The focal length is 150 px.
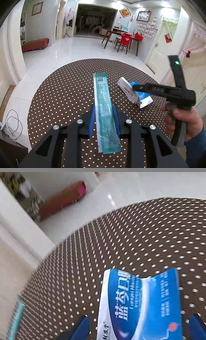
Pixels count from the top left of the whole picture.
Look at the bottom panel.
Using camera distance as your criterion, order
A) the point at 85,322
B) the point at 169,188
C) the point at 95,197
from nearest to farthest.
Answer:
the point at 85,322 → the point at 169,188 → the point at 95,197

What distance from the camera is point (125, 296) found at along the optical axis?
0.464 ft

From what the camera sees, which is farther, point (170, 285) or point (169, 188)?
point (169, 188)

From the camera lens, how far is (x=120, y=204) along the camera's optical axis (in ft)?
6.29

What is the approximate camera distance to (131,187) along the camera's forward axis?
2.17 metres

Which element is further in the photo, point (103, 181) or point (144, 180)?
point (103, 181)

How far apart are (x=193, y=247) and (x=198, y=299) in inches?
2.61

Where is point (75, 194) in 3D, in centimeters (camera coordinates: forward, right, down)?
(278.1, -58.6, -120.1)

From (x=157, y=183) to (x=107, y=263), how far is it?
2.11 m

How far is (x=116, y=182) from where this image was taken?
267.3cm

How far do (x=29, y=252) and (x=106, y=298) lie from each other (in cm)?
173.6

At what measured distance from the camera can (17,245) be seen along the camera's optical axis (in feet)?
4.90

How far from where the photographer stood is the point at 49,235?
2485mm

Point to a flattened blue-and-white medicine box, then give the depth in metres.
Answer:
[141, 328], 0.123 metres

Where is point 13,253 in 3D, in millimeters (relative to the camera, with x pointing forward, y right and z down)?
(1493, -1018, -63)

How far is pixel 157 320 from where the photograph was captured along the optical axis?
0.12 m

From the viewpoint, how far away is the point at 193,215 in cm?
18.7

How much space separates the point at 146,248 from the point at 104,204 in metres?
2.12
